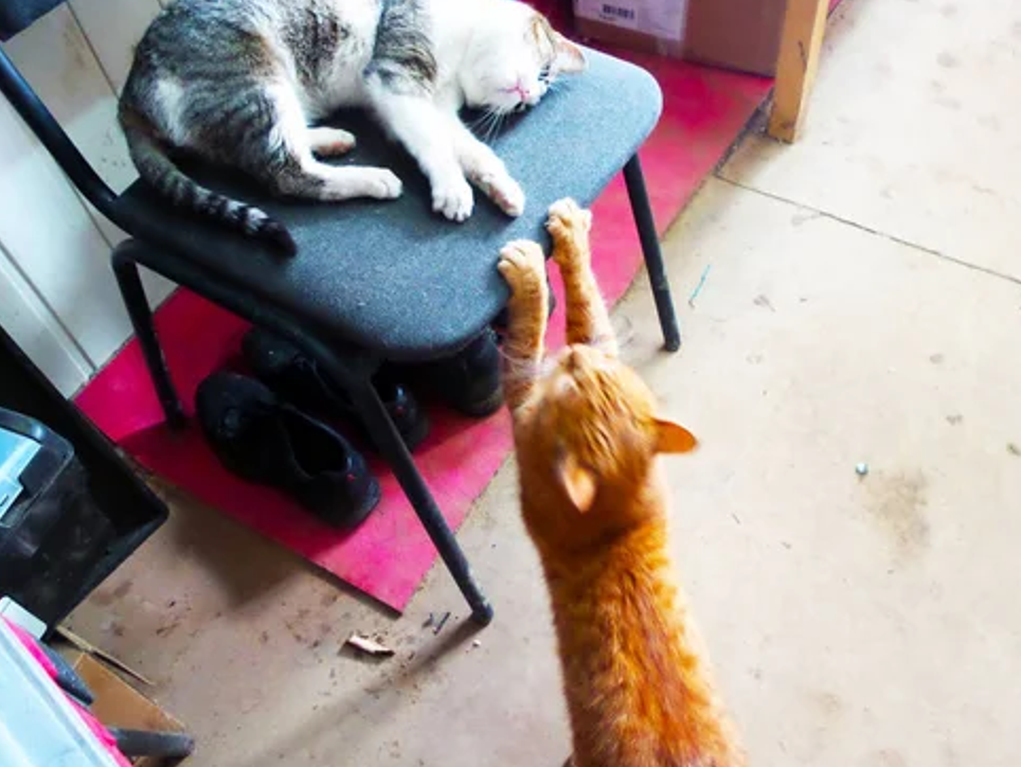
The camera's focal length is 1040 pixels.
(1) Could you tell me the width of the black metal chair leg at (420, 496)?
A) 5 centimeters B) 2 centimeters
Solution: B
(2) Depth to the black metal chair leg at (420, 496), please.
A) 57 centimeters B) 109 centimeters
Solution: B
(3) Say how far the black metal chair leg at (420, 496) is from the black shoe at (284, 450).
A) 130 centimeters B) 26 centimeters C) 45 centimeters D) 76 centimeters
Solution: B
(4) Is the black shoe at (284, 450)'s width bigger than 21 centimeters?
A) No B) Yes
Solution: A
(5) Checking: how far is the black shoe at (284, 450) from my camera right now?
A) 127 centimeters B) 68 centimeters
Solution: A
